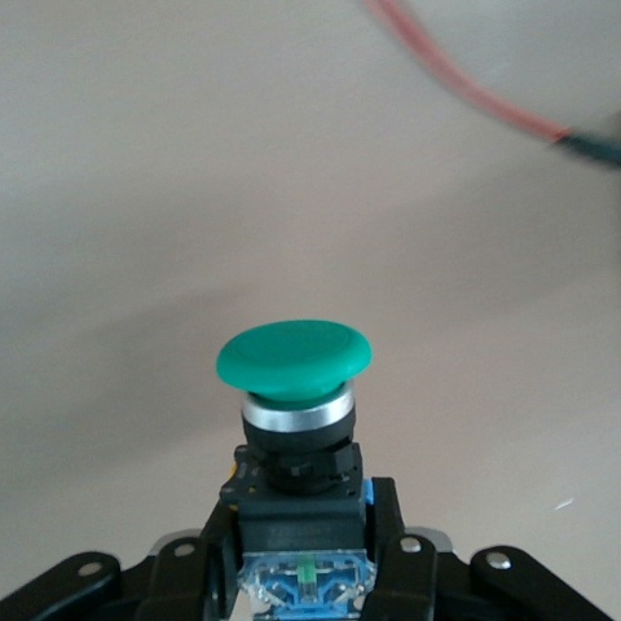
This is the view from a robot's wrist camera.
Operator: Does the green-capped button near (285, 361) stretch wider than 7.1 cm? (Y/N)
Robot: N.
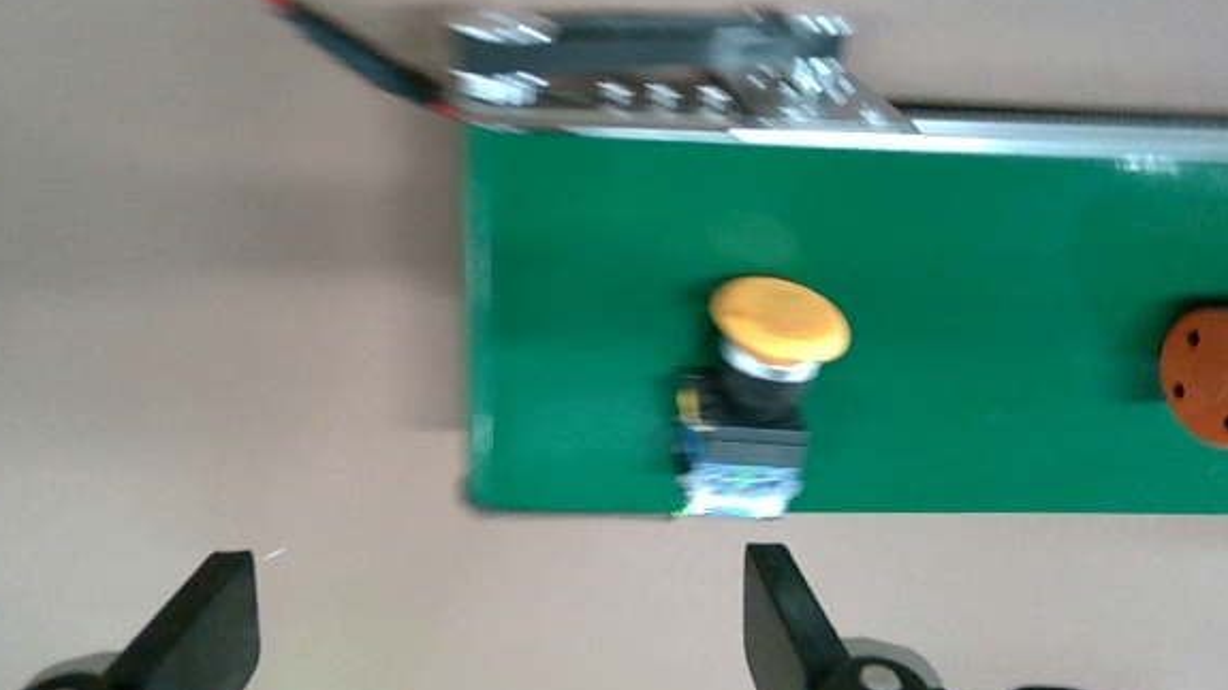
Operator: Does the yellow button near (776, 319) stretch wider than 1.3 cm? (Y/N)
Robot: Y.
